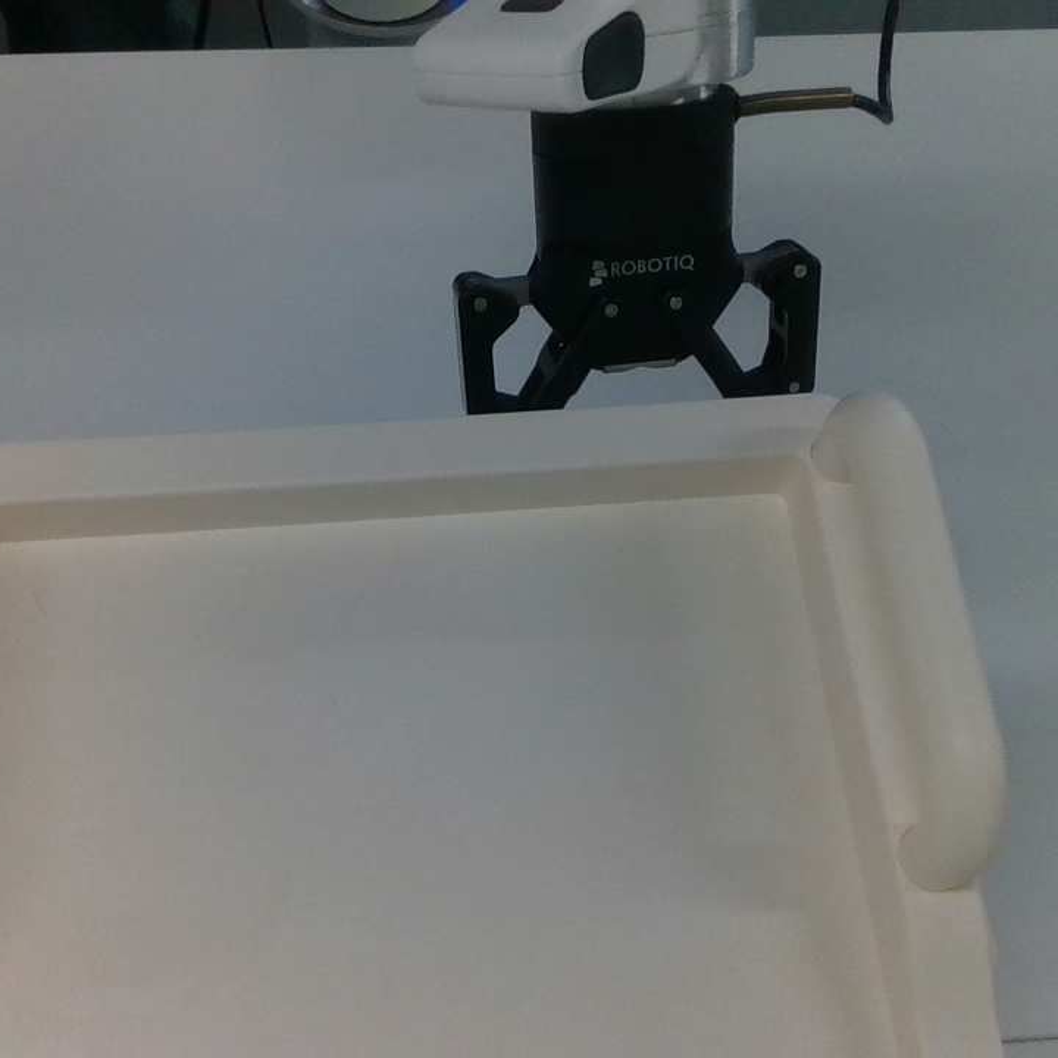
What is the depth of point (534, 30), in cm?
39.8
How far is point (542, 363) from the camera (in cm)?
52.1
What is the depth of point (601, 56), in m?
0.406
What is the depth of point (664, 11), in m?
0.420
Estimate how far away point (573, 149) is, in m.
0.460
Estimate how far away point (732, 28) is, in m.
0.441
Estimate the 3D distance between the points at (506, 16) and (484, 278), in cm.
11.4
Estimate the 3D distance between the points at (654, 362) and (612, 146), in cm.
9.5
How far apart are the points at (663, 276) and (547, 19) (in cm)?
12.6
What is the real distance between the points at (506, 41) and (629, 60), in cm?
4.2
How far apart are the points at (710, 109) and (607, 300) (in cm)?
7.7
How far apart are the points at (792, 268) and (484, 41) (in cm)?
16.0
